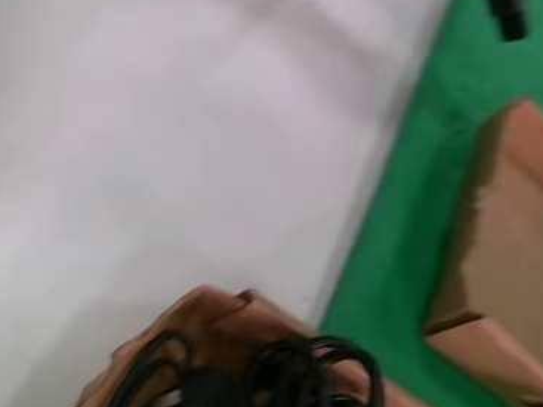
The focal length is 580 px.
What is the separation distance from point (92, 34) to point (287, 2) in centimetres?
19.3

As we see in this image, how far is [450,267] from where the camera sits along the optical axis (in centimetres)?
40.6

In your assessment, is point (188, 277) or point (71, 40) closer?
point (188, 277)

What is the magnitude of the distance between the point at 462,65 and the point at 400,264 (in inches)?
10.27

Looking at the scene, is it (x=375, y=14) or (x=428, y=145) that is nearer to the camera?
(x=428, y=145)

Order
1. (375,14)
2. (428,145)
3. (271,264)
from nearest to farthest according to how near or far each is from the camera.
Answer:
(271,264) < (428,145) < (375,14)

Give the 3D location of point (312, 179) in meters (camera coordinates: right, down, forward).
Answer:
(0.031, -0.017, 0.430)

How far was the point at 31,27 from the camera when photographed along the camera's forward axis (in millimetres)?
366

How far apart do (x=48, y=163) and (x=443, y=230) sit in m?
0.292

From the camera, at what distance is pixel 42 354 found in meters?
0.282

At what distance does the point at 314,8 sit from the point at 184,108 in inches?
7.79

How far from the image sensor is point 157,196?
1.172 ft

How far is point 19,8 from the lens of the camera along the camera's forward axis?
14.49 inches

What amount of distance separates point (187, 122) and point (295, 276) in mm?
126

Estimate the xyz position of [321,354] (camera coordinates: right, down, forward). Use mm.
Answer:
(25, 76, 290)

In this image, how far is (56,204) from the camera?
32.1 cm

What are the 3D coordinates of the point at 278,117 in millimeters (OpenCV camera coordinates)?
(6, -65, 442)

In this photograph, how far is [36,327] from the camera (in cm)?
28.7

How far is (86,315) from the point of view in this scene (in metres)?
0.301

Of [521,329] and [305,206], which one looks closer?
[305,206]

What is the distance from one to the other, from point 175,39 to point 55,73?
0.098 m

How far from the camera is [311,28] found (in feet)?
1.682

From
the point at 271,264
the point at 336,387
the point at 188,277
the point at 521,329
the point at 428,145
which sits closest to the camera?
the point at 336,387
